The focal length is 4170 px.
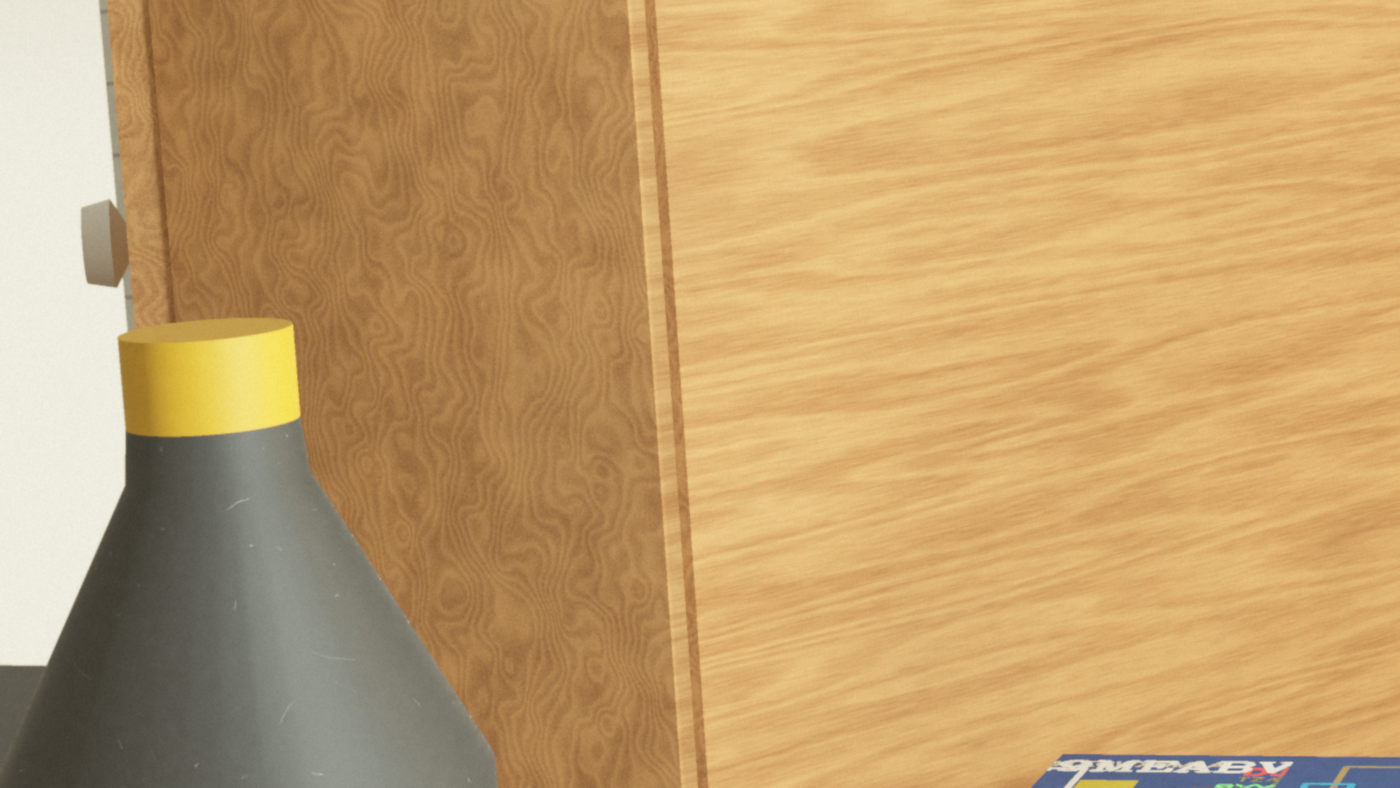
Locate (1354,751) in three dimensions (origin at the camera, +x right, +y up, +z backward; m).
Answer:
(0.170, -0.093, -1.084)

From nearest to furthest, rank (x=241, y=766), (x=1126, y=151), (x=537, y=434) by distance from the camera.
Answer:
(x=241, y=766) → (x=537, y=434) → (x=1126, y=151)

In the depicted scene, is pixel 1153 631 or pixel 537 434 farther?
pixel 1153 631

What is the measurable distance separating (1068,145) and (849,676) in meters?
0.141

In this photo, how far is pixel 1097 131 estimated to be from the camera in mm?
1001

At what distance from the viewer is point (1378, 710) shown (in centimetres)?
108.9

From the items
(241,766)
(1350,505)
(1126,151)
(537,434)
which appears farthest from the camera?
(1350,505)

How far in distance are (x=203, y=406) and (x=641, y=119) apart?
226 millimetres

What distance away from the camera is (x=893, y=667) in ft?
3.166

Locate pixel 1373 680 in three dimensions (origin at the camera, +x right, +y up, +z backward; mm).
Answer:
(176, -75, -1087)

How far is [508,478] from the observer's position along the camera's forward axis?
3.133 ft

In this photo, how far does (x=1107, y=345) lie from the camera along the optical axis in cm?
100.9

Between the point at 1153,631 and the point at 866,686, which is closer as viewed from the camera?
the point at 866,686

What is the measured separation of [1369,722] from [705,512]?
247mm

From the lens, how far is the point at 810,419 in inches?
37.08

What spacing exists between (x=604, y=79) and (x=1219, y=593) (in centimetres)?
23.3

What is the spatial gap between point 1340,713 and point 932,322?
187mm

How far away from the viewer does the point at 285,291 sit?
3.304 ft

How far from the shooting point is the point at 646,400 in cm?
91.6

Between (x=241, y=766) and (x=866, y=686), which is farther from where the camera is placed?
(x=866, y=686)

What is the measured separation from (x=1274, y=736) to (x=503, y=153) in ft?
0.874

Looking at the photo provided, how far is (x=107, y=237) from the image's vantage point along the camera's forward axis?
4.192ft

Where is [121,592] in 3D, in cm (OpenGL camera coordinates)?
(-9.7, -3.3, -70.2)
